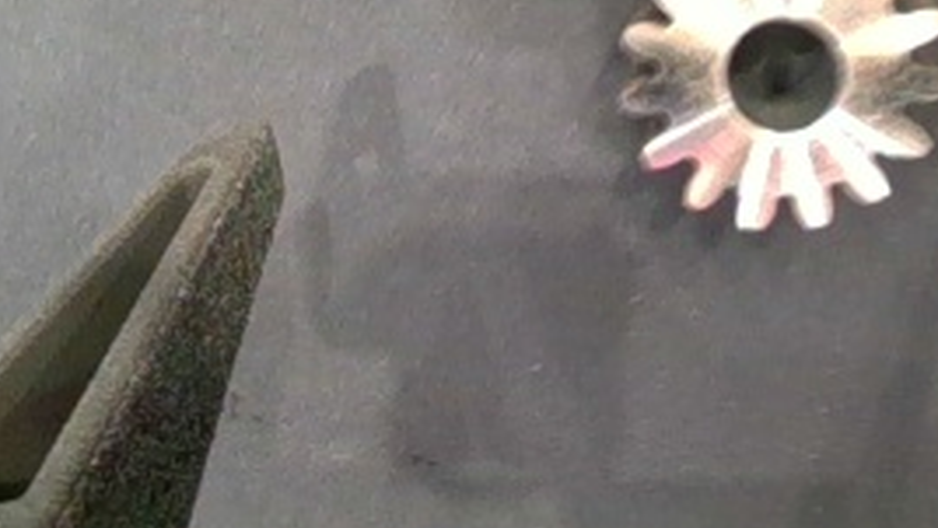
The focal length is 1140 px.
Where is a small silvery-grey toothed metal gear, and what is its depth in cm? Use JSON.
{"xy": [782, 78], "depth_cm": 15.0}
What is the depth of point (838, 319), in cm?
18.5
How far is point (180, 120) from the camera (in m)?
0.18
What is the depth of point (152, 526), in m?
0.09
